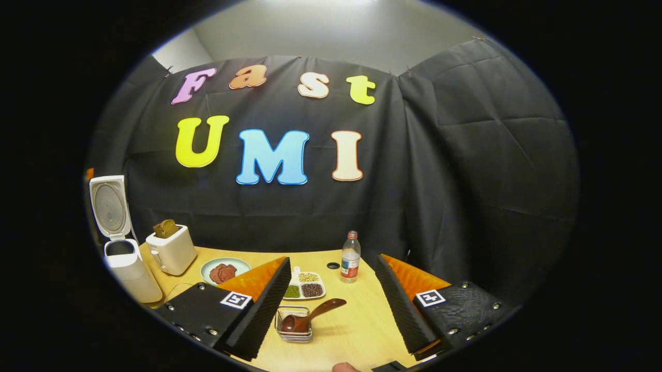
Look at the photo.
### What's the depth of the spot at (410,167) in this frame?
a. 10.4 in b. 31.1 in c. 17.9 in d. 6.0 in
b

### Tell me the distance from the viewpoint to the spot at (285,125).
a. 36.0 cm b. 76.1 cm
b

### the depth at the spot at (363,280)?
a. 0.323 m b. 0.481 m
b

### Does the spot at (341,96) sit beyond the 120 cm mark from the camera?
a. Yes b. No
b

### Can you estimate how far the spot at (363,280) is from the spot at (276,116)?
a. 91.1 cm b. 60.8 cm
a

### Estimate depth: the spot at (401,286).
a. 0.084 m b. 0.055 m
a

